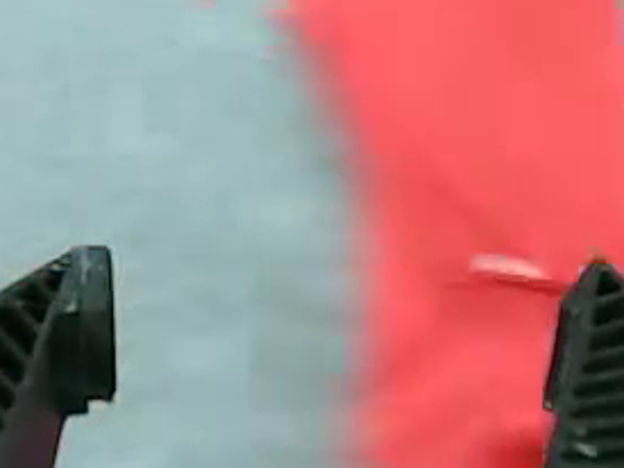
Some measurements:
Operator: Does point 264,369 sit beyond the 70 centimetres mark from the camera? Return a boolean.
Robot: false
Operator: Does point 209,164 sit beyond the 80 centimetres mark from the camera? Return a boolean.
Robot: false
Operator: Does point 445,239 sit beyond the 10 centimetres mark from the camera? Return a boolean.
Robot: true
Operator: Does point 271,460 sit beyond the 20 centimetres mark from the camera? Return a boolean.
Robot: true
Operator: Does point 488,335 sit beyond the 20 centimetres mark from the camera? Return a boolean.
Robot: true
Operator: Does point 69,460 sit beyond the 40 centimetres mark from the camera? Return a boolean.
Robot: false
Operator: What's the depth of point 259,301 in this frame? Round it. Spell it out.
Robot: thirty-one centimetres
